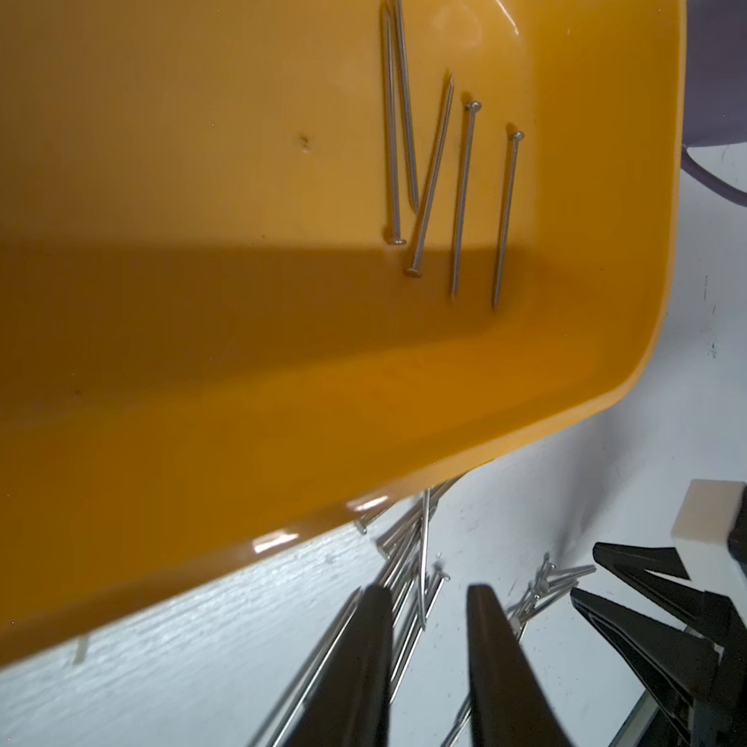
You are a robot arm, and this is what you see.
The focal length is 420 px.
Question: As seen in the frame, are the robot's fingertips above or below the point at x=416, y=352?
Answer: Below.

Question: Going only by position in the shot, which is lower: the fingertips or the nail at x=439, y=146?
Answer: The fingertips.

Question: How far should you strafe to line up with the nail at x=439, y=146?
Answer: Right by 0.2 centimetres.

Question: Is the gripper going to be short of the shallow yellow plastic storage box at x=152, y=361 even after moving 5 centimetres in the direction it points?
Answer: No.

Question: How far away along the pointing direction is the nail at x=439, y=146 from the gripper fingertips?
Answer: ~11.7 centimetres.

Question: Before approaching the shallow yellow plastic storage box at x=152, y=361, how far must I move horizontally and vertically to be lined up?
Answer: Left by 7.4 centimetres and up by 3.9 centimetres.

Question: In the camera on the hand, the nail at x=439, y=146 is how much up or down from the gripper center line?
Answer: Up by 8.5 centimetres.

